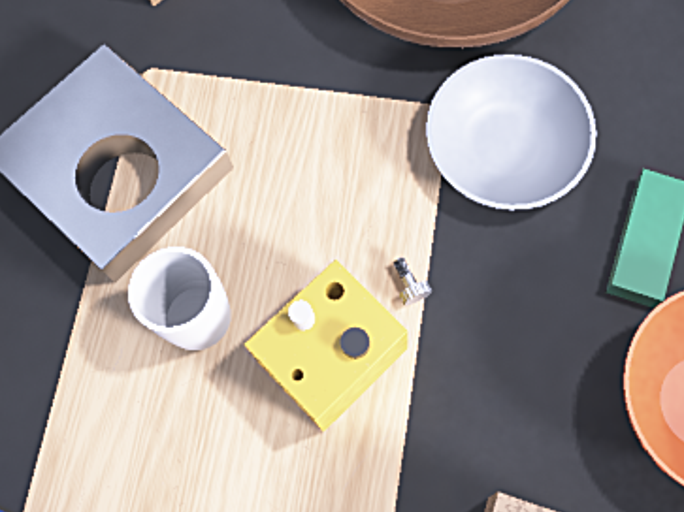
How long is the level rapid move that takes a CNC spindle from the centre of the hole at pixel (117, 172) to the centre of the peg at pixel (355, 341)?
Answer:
approximately 19 cm
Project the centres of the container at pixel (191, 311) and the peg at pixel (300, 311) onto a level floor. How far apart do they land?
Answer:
approximately 7 cm
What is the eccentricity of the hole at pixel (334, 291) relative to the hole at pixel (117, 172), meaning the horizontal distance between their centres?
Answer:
approximately 16 cm
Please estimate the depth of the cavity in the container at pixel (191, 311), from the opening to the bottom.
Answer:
approximately 7 cm
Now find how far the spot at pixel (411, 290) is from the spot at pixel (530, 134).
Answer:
approximately 13 cm
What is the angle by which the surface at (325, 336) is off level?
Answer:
approximately 0°
